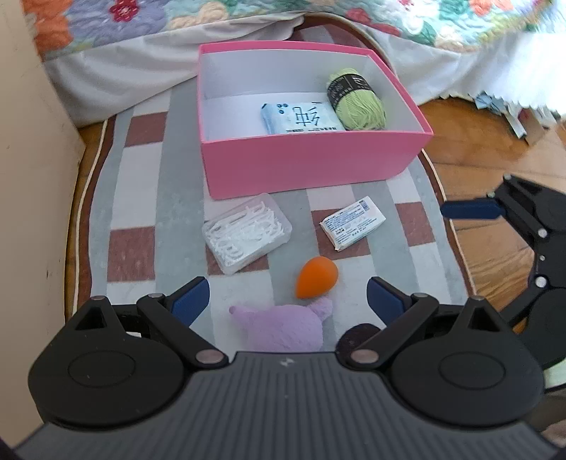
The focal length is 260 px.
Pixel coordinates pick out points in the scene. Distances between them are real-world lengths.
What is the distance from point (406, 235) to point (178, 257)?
0.303 meters

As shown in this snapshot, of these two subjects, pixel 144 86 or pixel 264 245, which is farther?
pixel 144 86

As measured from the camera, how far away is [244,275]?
29.2 centimetres

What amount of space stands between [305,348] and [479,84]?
726 millimetres

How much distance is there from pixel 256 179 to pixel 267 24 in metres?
0.321

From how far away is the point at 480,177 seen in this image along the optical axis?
448mm

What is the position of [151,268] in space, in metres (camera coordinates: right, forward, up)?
(-0.155, 0.276, -0.057)

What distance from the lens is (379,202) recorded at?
1.195 ft

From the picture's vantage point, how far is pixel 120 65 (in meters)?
0.304

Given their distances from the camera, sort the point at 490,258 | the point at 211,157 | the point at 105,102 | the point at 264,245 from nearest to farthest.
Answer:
the point at 211,157 → the point at 264,245 → the point at 105,102 → the point at 490,258

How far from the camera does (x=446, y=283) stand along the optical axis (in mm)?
326

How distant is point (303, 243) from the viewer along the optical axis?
320 millimetres

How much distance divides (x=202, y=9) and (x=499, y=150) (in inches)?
29.81

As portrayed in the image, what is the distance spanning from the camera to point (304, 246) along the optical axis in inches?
12.52

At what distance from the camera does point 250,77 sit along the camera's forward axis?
380 millimetres

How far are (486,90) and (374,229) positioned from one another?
0.573 m

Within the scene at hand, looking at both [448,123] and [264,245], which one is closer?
[264,245]

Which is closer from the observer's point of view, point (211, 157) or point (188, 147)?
point (211, 157)

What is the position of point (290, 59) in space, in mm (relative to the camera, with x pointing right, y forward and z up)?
(9, 363, 252)

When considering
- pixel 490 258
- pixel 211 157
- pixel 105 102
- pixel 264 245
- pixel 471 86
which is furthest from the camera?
pixel 471 86

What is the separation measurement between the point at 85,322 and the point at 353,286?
0.941ft

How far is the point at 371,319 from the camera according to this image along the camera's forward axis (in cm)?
29.1

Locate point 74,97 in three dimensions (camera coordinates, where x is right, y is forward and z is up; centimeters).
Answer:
(-33.5, 28.5, 19.4)
